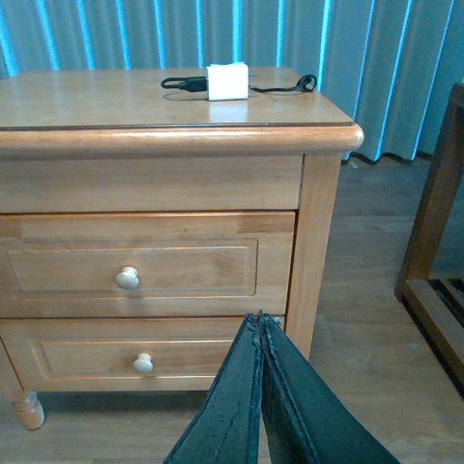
To grasp the drawer at pixel (125, 266), the jaws have to slide left.
Measured along the approach axis, the fingertips are short of the drawer at pixel (125, 266) by 11.4 in.
The straight-line distance between the gripper tips and the white charger block at pixel (226, 81) is 15.5 in.
